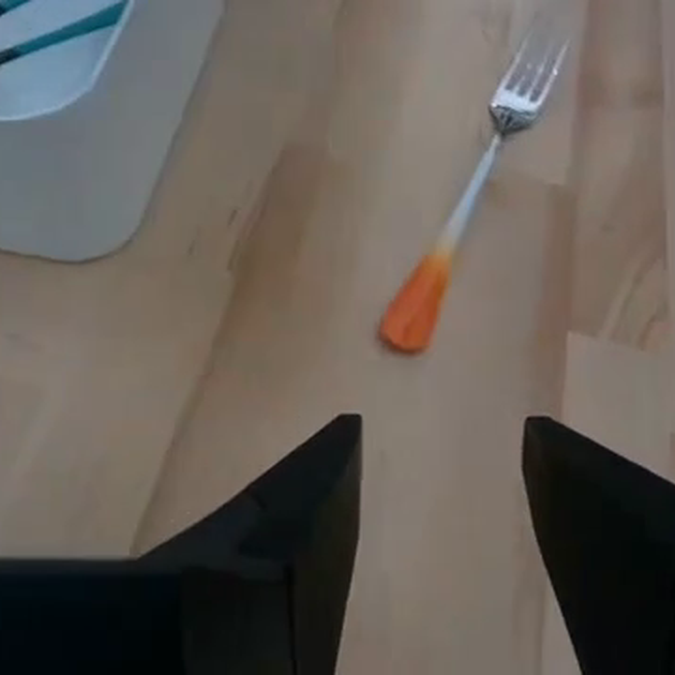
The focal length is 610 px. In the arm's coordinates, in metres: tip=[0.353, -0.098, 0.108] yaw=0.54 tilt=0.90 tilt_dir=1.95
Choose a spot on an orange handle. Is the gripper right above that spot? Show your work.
Orange handle: pixel (411, 317)
Going straight down, the gripper lands at: (364, 566)
Error right in the image ≈ 0.015 m
Error up in the image ≈ 0.095 m
Image right, in the arm's axes = (cos(yaw), sin(yaw)) = (cos(0.54), sin(0.54)) = (0.858, 0.514)
Image up, in the arm's axes = (-sin(yaw), cos(yaw)) = (-0.514, 0.858)
Move = error right * image right + error up * image up = 0.015 * (0.858, 0.514) + 0.095 * (-0.514, 0.858) = (-0.036, 0.089) m
Target = tip + move = (0.353, -0.098) + (-0.036, 0.089) = (0.317, -0.009) m
Distance to move = sqrt((-0.036)^2 + 0.089^2) = 0.096 m
Lined up (within 0.02 m)? 0.096 >= 0.02, so no
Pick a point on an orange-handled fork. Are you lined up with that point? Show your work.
Orange-handled fork: pixel (518, 100)
Going straight down, the gripper lands at: (364, 566)
Error right in the image ≈ 0.071 m
Error up in the image ≈ 0.227 m
Image right, in the arm's axes = (cos(yaw), sin(yaw)) = (cos(0.54), sin(0.54)) = (0.858, 0.514)
Image up, in the arm's axes = (-sin(yaw), cos(yaw)) = (-0.514, 0.858)
Move = error right * image right + error up * image up = 0.071 * (0.858, 0.514) + 0.227 * (-0.514, 0.858) = (-0.056, 0.231) m
Target = tip + move = (0.353, -0.098) + (-0.056, 0.231) = (0.297, 0.133) m
Distance to move = sqrt((-0.056)^2 + 0.231^2) = 0.238 m
Lined up (within 0.02 m)? 0.238 >= 0.02, so no
